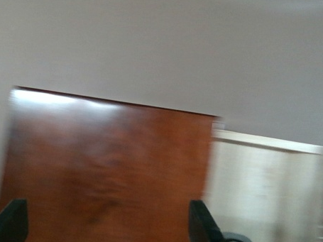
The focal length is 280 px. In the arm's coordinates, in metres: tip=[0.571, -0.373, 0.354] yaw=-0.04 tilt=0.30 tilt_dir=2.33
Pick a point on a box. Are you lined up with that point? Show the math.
Box: at (109, 171)
Where the gripper would land: (145, 180)
Error right in the picture ≈ -0.041 m
Error up in the picture ≈ 0.010 m
Picture right, in the arm's axes = (cos(yaw), sin(yaw)) = (cos(-0.04), sin(-0.04)) = (0.999, -0.040)
Picture up, in the arm's axes = (-sin(yaw), cos(yaw)) = (0.040, 0.999)
Move = error right · picture right + error up · picture up = -0.041 · (0.999, -0.040) + 0.010 · (0.040, 0.999) = (-0.041, 0.012) m
Target = tip + move = (0.571, -0.373) + (-0.041, 0.012) = (0.530, -0.361) m
Length of the move = √((-0.041)² + 0.012²) = 0.043 m
Lined up (within 0.02 m)? 0.043 ≥ 0.02, so no
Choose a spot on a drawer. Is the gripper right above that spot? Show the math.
Drawer: at (264, 185)
Where the gripper would land: (145, 180)
Error right in the picture ≈ 0.147 m
Error up in the picture ≈ -0.017 m
Picture right, in the arm's axes = (cos(yaw), sin(yaw)) = (cos(-0.04), sin(-0.04)) = (0.999, -0.040)
Picture up, in the arm's axes = (-sin(yaw), cos(yaw)) = (0.040, 0.999)
Move = error right · picture right + error up · picture up = 0.147 · (0.999, -0.040) + (-0.017) · (0.040, 0.999) = (0.146, -0.023) m
Target = tip + move = (0.571, -0.373) + (0.146, -0.023) = (0.717, -0.396) m
Length of the move = √(0.146² + (-0.023)²) = 0.148 m
Lined up (within 0.02 m)? 0.148 ≥ 0.02, so no
